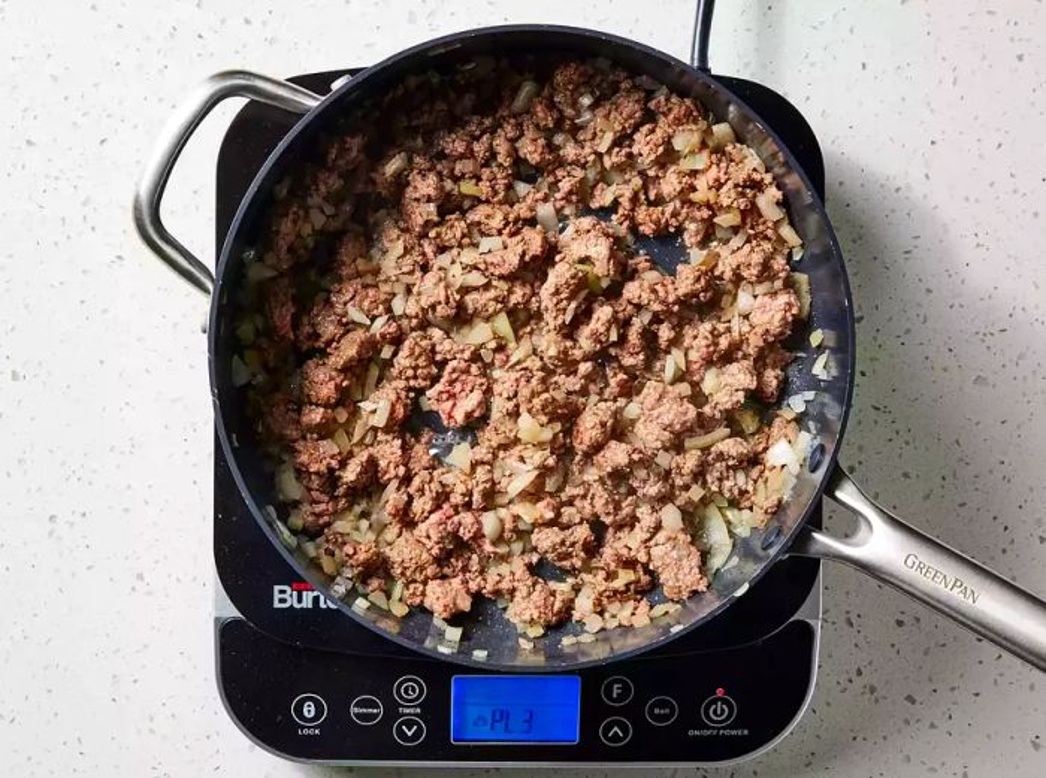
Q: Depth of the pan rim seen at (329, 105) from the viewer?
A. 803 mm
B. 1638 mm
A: A.
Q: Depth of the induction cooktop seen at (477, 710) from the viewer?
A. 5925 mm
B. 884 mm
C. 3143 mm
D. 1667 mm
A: B.
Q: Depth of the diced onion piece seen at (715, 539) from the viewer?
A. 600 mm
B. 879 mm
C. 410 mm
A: B.
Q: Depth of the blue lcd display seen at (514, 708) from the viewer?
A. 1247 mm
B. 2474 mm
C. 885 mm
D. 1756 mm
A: C.
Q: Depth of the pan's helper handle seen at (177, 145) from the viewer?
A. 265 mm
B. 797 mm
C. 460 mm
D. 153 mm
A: B.
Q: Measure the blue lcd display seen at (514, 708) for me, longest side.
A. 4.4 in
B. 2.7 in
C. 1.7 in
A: B.
